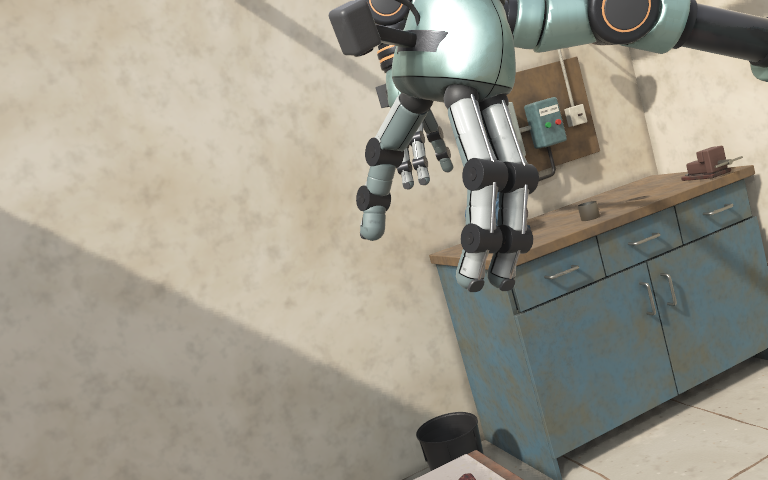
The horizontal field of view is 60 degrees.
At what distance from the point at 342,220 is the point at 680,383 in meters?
1.475

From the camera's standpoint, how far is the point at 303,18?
2570 millimetres

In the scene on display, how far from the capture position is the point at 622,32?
87.8cm

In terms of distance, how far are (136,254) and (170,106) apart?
54.9cm

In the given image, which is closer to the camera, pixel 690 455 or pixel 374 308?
pixel 690 455

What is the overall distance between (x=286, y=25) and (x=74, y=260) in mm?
1168

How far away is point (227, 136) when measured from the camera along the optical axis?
2.470 meters

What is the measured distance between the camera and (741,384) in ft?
8.940

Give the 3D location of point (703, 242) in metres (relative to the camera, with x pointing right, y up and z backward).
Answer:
(1.267, -0.010, -2.614)

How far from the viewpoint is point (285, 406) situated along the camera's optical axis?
2.566m

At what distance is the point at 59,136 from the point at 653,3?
202.7 cm

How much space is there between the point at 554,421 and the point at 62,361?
1.741 metres

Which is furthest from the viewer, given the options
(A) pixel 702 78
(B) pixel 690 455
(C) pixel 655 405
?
(A) pixel 702 78

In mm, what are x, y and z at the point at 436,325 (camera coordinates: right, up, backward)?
(223, -363, -2800)

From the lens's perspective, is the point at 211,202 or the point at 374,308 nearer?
the point at 211,202

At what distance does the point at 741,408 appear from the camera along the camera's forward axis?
8.339 ft

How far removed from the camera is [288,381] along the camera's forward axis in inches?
101.13

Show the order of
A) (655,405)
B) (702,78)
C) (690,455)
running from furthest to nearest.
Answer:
(702,78) → (655,405) → (690,455)

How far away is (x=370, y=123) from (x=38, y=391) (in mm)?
1559

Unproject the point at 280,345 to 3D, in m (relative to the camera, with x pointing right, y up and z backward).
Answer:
(-0.401, -0.409, -2.555)

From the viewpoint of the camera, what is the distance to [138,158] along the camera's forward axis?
235.7 centimetres

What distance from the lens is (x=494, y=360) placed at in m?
2.565

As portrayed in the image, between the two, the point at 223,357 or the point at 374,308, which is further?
the point at 374,308
